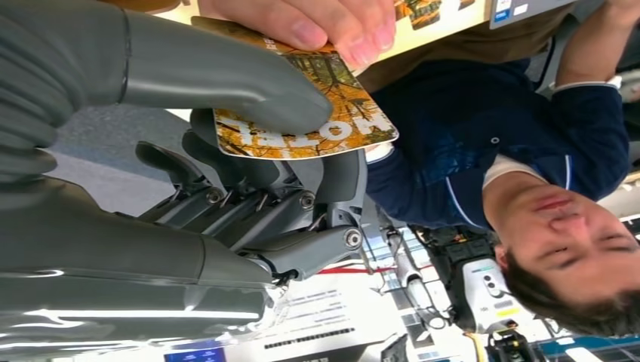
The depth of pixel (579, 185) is 55.9 cm.
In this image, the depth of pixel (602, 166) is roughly 54.4 cm.
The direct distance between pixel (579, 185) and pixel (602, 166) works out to 4.5 cm.
